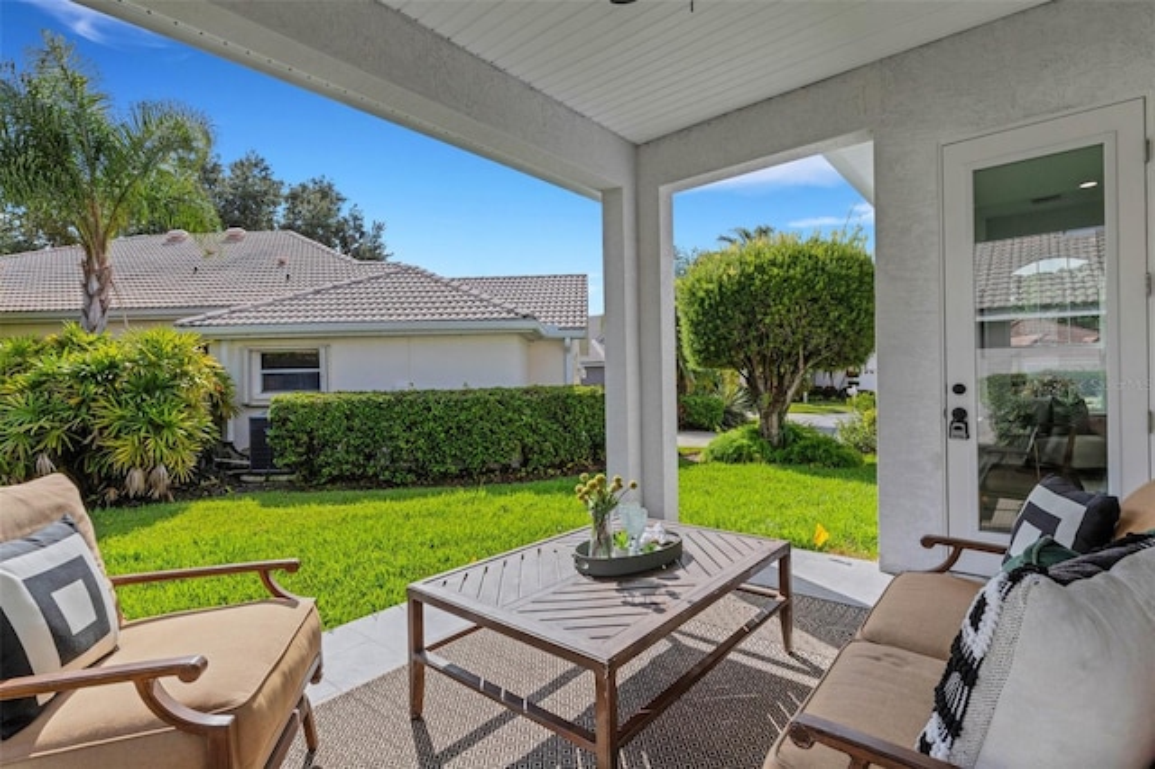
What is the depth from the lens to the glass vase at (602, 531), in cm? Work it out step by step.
Edges: (601, 514), (601, 557)
Actual size across the line of sight ≈ 18.9 cm
Apparent size = 557 - 514 = 43 px
Focal length ≈ 580 px
Depth = focal length · actual size / apparent size = 580 · 18.9 / 43 = 254.9 cm
